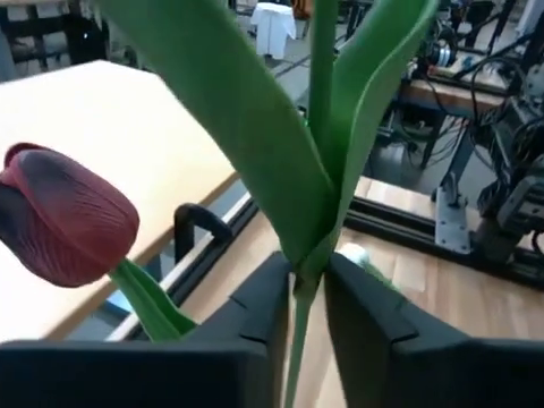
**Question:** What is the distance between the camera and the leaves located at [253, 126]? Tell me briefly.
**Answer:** Looking through the camera, the leaves located at [253, 126] is about 7.9 cm away.

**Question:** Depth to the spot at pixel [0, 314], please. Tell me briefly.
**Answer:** The spot at pixel [0, 314] sits 41.8 cm from the camera.

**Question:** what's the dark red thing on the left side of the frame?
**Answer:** It's a tulip flower head, likely artificial.

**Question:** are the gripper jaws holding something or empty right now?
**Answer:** They're closed around a green stem.

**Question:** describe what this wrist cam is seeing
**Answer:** A gripper holds a green leafy stem in front of a wooden work surface, with a dark red tulip at left and robot hardware and cables in the background.

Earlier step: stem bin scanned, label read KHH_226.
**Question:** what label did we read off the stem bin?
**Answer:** KHH_226

